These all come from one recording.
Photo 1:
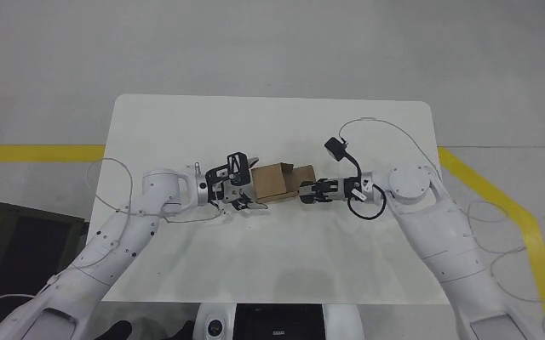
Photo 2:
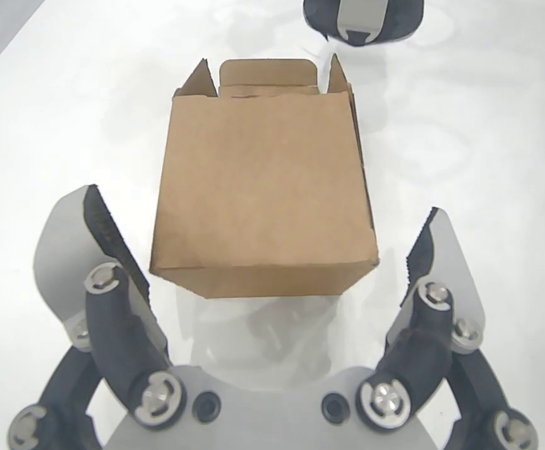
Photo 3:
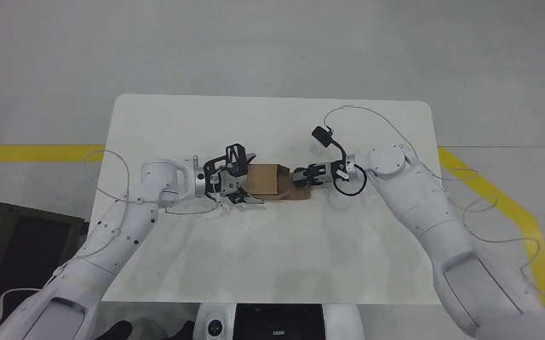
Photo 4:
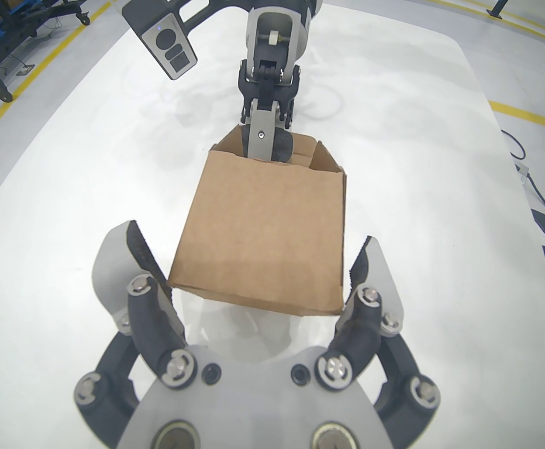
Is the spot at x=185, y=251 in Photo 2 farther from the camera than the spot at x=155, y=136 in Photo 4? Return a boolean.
false

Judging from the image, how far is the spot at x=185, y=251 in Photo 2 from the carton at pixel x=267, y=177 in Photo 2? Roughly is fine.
4 cm

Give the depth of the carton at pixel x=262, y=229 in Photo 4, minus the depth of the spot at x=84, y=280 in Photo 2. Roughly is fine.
3 cm

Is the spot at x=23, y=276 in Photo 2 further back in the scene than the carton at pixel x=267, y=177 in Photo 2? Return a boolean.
true

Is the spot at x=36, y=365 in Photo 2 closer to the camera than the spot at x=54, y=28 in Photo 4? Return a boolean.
true

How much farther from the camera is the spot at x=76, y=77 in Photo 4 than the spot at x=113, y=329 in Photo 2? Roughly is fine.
111 cm

